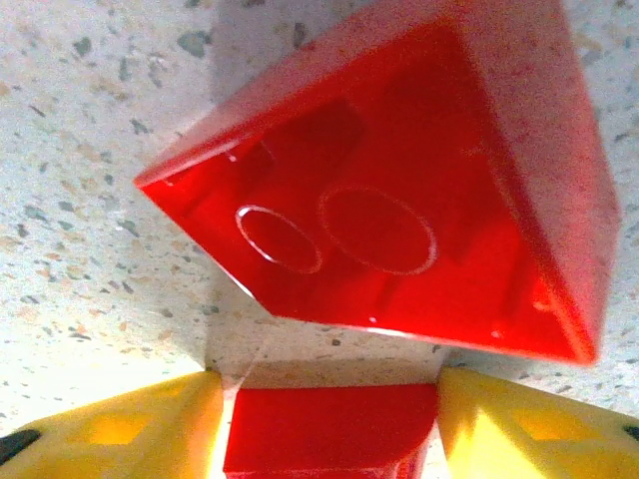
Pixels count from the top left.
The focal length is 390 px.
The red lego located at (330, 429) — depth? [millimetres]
Close to 85 mm.

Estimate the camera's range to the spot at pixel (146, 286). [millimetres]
75 mm.

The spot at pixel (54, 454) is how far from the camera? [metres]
Roughly 0.057 m from the viewpoint.

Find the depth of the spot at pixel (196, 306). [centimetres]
The depth is 7.8 cm.

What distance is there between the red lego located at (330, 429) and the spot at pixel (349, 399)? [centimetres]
Around 0.9 cm.

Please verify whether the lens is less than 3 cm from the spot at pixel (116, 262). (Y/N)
N

